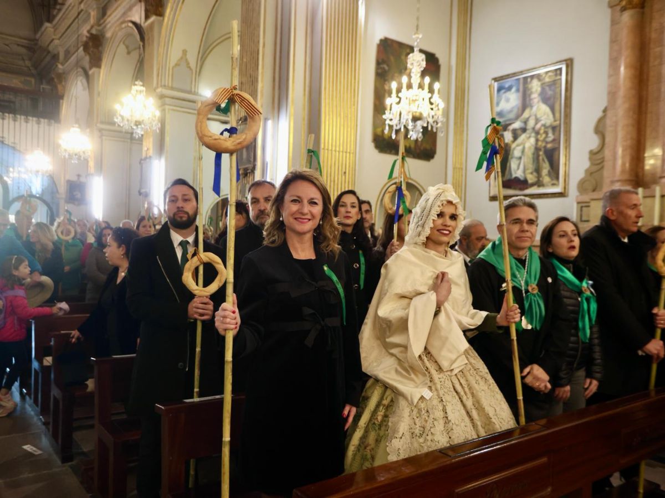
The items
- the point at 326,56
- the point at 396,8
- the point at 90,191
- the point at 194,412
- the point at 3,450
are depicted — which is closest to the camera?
the point at 194,412

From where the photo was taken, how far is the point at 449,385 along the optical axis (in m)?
2.29

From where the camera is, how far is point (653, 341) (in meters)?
3.01

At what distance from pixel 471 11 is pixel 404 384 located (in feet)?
29.7

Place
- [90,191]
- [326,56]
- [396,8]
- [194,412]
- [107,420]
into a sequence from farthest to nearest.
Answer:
[90,191]
[396,8]
[326,56]
[107,420]
[194,412]

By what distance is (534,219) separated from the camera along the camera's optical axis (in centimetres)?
275

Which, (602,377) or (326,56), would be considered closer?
(602,377)

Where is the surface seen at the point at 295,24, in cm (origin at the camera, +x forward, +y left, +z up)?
(731, 52, 316)

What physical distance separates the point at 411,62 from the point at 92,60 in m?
10.2

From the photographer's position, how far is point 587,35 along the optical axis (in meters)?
7.75

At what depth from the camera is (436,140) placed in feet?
31.4

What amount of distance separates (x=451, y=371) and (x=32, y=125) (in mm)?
20876

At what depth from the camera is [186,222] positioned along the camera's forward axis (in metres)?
2.83

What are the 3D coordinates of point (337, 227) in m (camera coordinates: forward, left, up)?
(2.22, -0.02, 0.09)

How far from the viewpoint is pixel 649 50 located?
6840mm

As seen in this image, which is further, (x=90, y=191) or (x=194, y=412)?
(x=90, y=191)

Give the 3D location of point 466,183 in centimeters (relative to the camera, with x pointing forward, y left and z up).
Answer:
(959, -246, 120)

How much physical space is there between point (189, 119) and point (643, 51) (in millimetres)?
8222

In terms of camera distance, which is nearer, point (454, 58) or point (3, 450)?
point (3, 450)

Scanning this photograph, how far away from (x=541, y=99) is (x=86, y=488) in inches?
317

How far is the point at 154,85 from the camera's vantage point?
10.8 m

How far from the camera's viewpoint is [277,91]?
7.42 m

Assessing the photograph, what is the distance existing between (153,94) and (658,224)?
9.80 m
